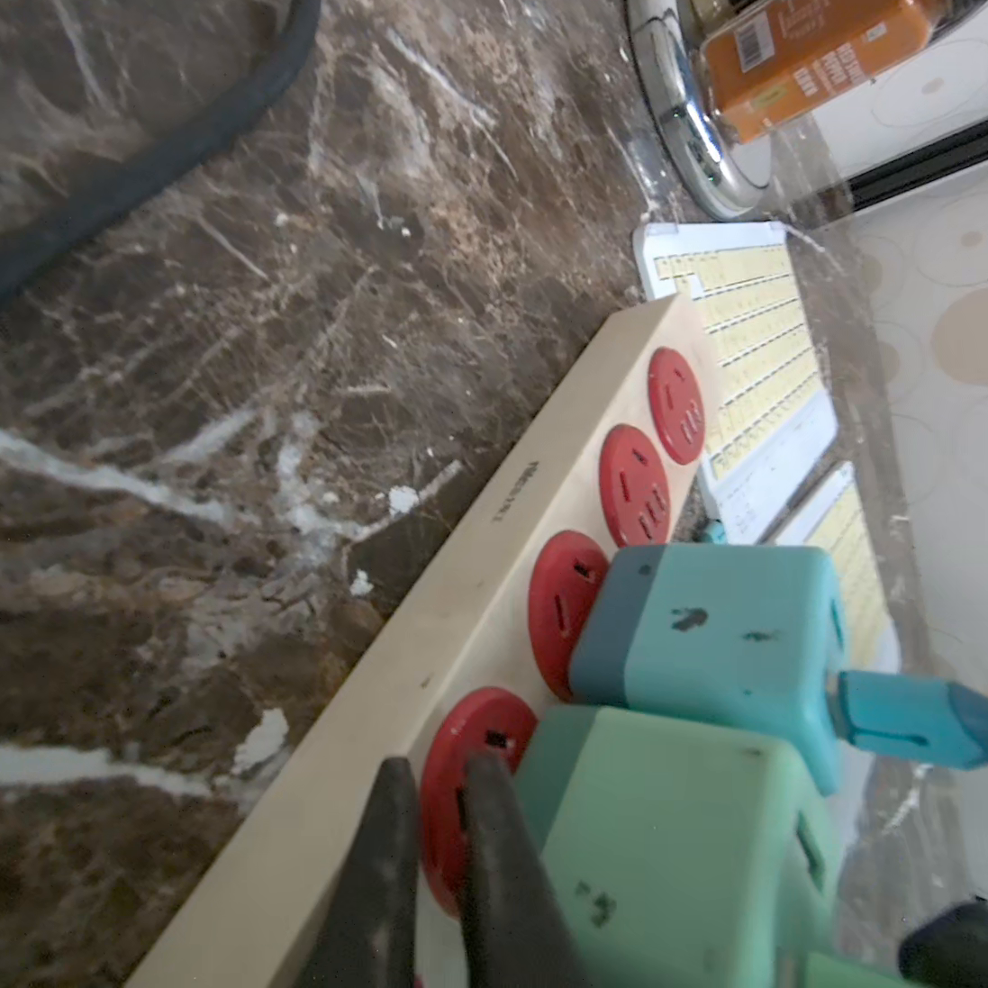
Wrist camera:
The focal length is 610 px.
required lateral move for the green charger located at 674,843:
right
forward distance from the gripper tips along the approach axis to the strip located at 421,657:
2.6 centimetres
